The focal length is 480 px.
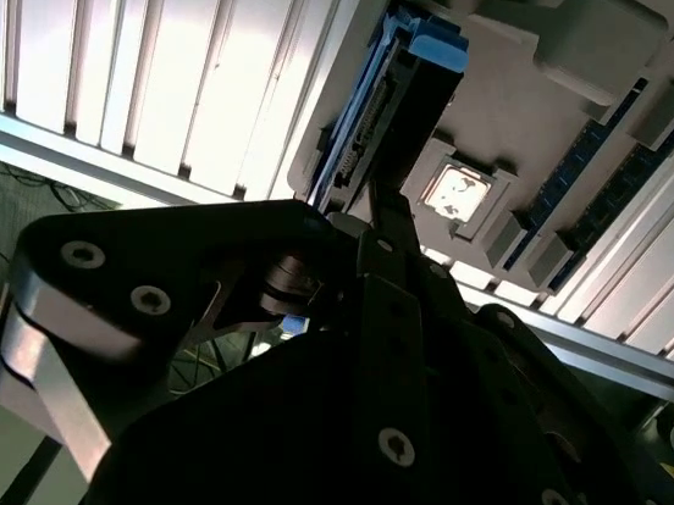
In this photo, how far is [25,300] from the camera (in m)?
0.075

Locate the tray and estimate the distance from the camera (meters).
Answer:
(525, 138), 0.300 meters

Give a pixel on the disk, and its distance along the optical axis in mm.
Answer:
(409, 103), 149 mm

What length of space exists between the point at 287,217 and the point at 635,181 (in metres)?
0.261

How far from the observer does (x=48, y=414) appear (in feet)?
0.280

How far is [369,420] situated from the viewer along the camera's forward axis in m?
0.068

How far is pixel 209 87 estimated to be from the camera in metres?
0.303

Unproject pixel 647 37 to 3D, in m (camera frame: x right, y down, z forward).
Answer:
(0.094, -0.065, 0.143)

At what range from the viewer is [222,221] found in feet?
0.338

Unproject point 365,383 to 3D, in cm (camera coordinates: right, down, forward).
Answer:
(0.4, 2.0, 7.4)

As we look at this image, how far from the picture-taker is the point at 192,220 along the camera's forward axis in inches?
3.90

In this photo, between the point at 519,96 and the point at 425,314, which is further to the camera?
the point at 519,96

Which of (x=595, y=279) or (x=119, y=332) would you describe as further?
(x=595, y=279)

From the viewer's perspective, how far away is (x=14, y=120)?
1.045ft

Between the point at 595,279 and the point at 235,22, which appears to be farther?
the point at 595,279

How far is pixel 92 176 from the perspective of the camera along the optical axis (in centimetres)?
33.7

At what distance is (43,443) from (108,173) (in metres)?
1.024

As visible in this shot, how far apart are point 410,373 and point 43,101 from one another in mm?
332
